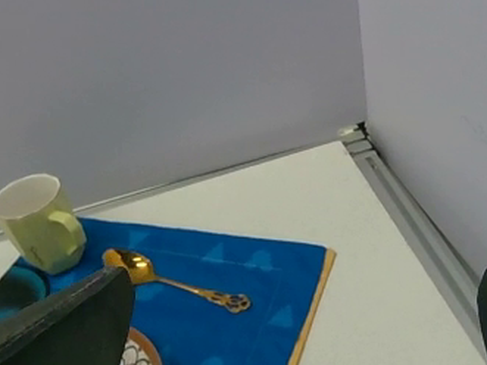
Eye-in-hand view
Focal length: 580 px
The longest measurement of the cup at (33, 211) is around 125 mm.
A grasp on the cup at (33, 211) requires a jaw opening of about 76 mm.
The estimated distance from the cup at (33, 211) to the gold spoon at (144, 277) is 149 mm.
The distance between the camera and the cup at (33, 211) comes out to 660 mm.
